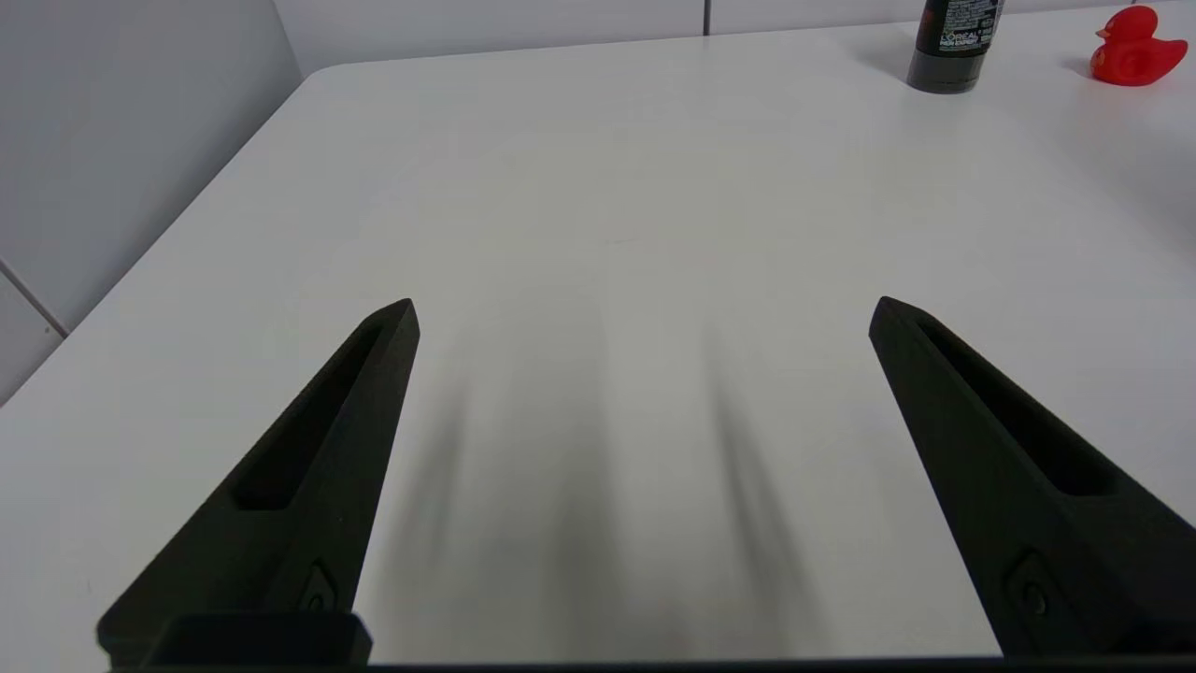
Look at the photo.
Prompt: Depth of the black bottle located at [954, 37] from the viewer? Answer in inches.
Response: 16.2

